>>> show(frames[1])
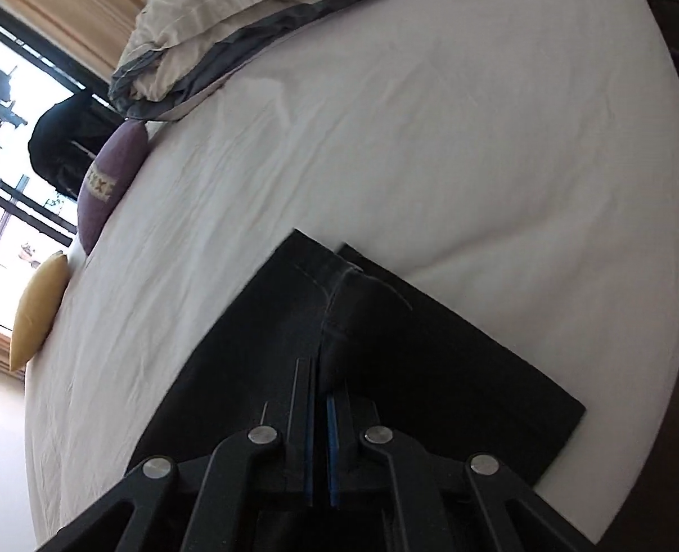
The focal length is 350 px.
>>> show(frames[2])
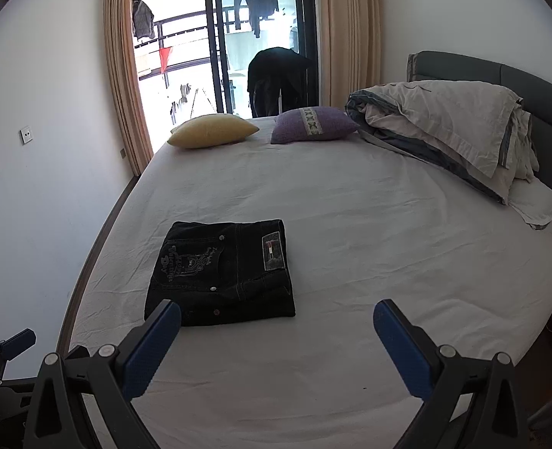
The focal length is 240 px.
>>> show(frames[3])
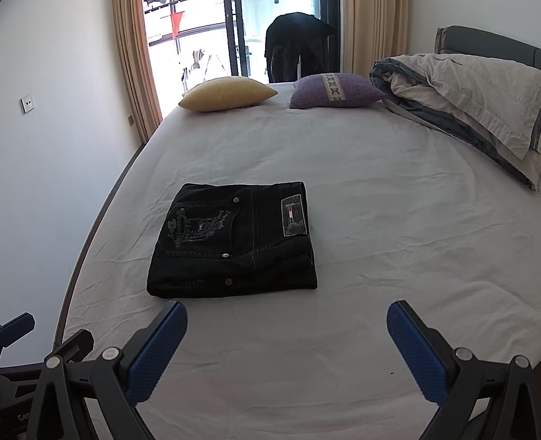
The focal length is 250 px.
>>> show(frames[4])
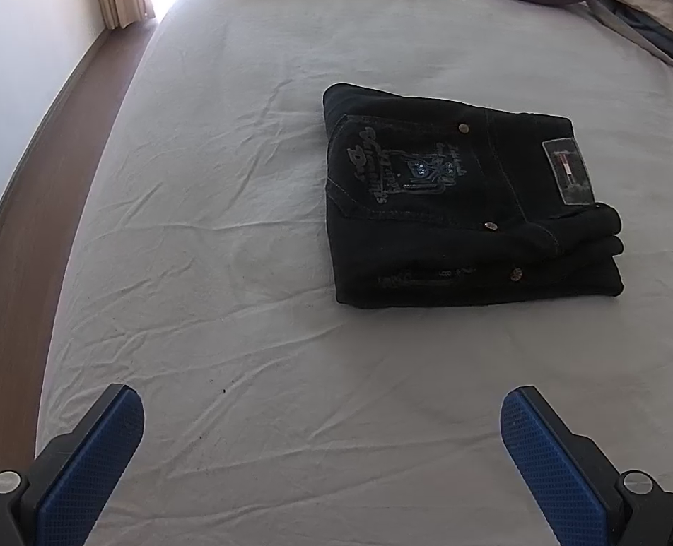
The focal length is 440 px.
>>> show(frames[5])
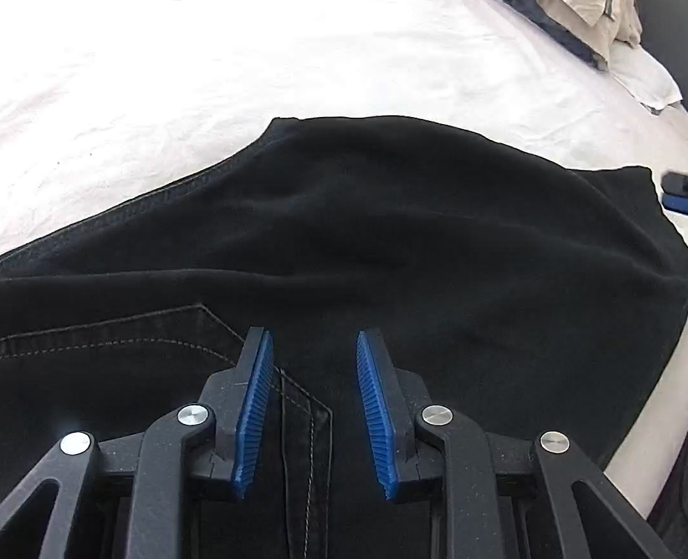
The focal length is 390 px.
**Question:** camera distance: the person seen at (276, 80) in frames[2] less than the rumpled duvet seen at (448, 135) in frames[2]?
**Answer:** Nope.

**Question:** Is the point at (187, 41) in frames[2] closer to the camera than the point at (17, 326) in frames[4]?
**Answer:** Nope.

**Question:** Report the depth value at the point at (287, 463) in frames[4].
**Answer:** Approx. 0.242 metres.

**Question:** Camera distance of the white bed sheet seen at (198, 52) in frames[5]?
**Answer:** Approx. 0.285 metres.

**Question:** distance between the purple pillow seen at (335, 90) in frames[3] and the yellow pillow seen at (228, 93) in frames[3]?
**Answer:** Approx. 0.501 metres.

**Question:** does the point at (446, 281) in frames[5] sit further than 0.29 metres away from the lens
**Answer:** Nope.

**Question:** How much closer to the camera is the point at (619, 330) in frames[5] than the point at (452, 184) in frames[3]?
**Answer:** 0.295 metres.

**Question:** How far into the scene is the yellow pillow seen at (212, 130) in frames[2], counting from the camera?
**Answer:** Approx. 1.043 metres.

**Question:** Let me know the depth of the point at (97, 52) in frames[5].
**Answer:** Approx. 0.250 metres.

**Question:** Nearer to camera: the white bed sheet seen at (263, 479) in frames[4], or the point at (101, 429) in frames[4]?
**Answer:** The point at (101, 429) in frames[4].

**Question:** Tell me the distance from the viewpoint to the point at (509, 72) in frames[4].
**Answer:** Approx. 0.590 metres.

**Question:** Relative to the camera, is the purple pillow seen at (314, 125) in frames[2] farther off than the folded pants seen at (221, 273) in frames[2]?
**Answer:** Yep.

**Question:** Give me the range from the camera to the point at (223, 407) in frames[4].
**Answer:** Approx. 0.260 metres.

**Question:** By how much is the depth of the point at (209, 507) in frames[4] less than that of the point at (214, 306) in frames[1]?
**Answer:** 0.067 metres.

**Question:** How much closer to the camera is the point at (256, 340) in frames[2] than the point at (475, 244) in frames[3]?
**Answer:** 0.053 metres.

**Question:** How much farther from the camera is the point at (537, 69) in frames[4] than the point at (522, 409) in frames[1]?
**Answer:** 0.492 metres.

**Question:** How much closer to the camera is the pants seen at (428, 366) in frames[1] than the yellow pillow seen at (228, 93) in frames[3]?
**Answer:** 0.827 metres.

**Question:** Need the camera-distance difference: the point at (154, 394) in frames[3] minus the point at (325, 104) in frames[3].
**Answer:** Approx. -0.798 metres.

